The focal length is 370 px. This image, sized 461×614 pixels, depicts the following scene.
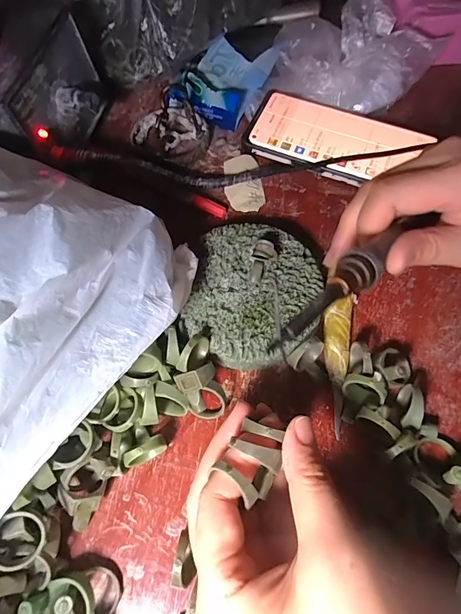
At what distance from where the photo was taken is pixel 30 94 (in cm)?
25.4

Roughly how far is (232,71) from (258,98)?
37 millimetres

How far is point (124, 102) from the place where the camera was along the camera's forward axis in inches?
14.25

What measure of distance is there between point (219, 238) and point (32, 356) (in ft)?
0.498

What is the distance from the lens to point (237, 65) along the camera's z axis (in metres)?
0.350

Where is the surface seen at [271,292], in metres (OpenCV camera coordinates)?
(0.027, -0.009, 0.246)

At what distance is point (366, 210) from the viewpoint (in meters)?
0.217

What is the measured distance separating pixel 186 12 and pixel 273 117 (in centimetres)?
11.2

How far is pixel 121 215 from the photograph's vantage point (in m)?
0.207

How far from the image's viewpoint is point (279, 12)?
388mm

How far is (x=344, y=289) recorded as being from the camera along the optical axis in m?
0.182

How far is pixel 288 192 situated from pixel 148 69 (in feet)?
0.580

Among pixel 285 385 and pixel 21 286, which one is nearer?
pixel 21 286

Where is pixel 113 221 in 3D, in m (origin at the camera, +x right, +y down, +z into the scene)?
(-0.063, -0.046, 0.202)

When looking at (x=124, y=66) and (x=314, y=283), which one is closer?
(x=314, y=283)

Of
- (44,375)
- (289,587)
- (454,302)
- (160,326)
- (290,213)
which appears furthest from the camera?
(290,213)

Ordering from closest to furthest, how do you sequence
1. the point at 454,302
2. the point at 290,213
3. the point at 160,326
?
the point at 160,326 → the point at 454,302 → the point at 290,213

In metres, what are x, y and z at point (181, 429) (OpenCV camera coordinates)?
(-0.030, 0.077, 0.234)

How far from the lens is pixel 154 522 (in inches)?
8.36

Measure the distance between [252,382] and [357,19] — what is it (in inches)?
12.73

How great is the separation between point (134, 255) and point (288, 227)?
14.1 cm

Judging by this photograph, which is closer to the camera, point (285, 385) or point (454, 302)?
point (285, 385)

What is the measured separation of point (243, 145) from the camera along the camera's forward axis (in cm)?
32.3
